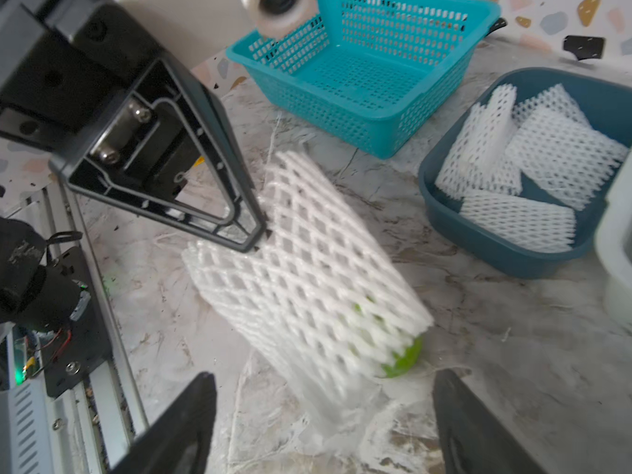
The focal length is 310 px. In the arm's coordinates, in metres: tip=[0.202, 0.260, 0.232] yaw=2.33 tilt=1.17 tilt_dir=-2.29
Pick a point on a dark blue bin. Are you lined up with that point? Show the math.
Dark blue bin: pixel (618, 107)
Going straight down, the gripper lands at: (336, 397)
Gap right in the image ≈ 0.291 m
Gap up in the image ≈ 0.281 m
Image right, in the arm's axes = (cos(yaw), sin(yaw)) = (cos(2.33), sin(2.33)) = (-0.688, 0.725)
Image up, in the arm's axes = (-sin(yaw), cos(yaw)) = (-0.725, -0.688)
Move = gap right × image right + gap up × image up = 0.291 × (-0.688, 0.725) + 0.281 × (-0.725, -0.688) = (-0.404, 0.018) m
New position = tip + move = (0.202, 0.260) + (-0.404, 0.018) = (-0.202, 0.278) m
Distance to move = √((-0.404)² + 0.018²) = 0.404 m
Lined up (within 0.02 m)? 0.404 ≥ 0.02, so no
